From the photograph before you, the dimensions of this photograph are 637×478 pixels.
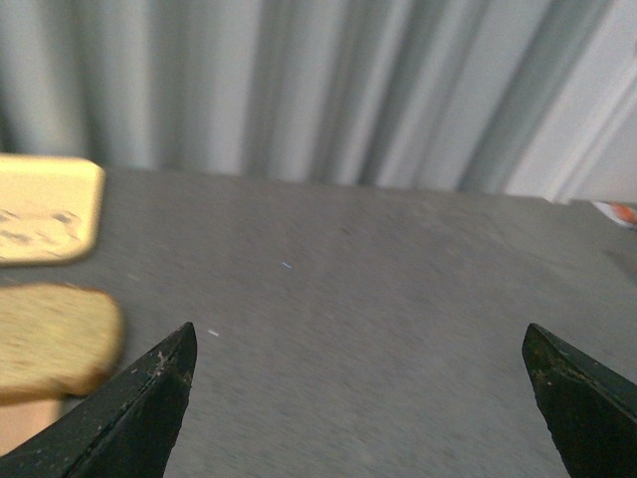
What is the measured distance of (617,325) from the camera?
58.0 cm

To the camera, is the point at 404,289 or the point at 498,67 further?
the point at 498,67

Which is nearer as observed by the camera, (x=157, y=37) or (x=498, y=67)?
(x=157, y=37)

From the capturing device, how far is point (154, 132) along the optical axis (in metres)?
0.64

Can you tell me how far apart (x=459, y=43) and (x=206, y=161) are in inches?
18.27

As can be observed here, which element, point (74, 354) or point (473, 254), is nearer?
point (74, 354)

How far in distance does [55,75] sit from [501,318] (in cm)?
69.5

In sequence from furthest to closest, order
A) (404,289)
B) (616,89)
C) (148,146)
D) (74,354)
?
(616,89) → (148,146) → (404,289) → (74,354)

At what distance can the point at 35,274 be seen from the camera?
415 millimetres

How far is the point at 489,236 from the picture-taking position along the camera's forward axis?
71.8 centimetres

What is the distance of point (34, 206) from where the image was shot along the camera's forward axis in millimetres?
496

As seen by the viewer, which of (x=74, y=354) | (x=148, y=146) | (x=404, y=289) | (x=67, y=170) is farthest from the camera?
(x=148, y=146)

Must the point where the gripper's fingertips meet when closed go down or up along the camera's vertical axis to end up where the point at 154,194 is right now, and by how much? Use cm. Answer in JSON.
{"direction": "up", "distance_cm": 9.5}

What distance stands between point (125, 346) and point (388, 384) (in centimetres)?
26.0

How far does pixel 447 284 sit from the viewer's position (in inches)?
22.32

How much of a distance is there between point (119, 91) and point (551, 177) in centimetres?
81.9

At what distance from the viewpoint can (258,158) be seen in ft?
2.38

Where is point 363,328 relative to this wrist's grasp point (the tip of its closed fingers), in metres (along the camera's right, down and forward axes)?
(0.044, 0.075, 0.360)

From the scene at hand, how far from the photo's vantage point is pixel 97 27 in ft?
1.75

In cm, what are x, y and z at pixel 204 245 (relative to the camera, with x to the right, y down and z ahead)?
(-14.9, 0.2, 51.5)

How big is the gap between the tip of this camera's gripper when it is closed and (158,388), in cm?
4.6

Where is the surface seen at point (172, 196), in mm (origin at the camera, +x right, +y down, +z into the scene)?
(-220, -71, 595)

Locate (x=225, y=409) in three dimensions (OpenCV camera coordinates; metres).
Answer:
(-0.081, 0.144, 0.343)

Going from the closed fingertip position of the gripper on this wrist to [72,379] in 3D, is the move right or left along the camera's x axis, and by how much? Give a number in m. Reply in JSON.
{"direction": "left", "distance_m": 0.202}

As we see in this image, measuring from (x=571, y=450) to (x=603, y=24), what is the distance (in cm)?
79.6

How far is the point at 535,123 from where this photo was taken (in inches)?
29.15

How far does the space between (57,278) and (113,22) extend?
1.153 ft
